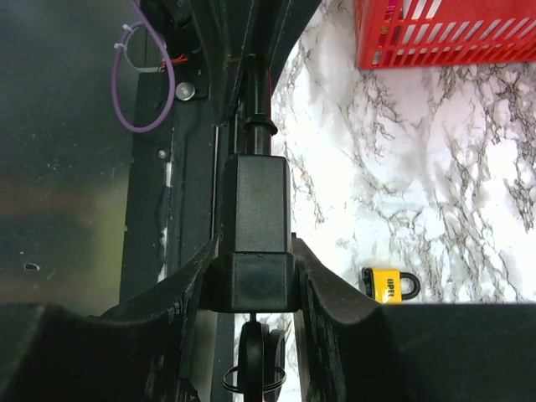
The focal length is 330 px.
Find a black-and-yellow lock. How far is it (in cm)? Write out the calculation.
Pixel: (382, 282)
Opposite edges: (364, 284), (419, 288)
Apparent span = sqrt((419 - 364)^2 + (288 - 284)^2) = 55 px
Actual span ≈ 7.0 cm
Depth = focal length * actual span / apparent span = 330 * 7.0 / 55 = 42.0 cm
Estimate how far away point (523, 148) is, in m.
0.437
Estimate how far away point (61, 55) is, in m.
0.530
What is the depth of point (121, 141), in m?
0.489
